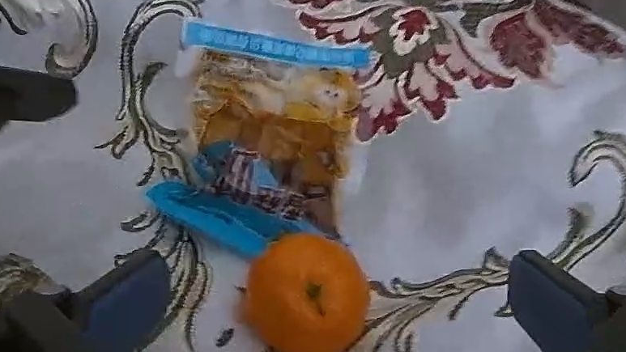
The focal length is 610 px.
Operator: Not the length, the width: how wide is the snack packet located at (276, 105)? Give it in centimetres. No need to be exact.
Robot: My estimate is 6 centimetres.
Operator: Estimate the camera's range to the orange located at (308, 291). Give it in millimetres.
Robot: Roughly 165 millimetres.
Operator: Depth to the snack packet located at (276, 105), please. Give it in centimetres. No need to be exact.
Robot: Somewhere near 23 centimetres.
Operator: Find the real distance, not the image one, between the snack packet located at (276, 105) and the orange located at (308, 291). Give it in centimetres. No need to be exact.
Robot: Around 8 centimetres.
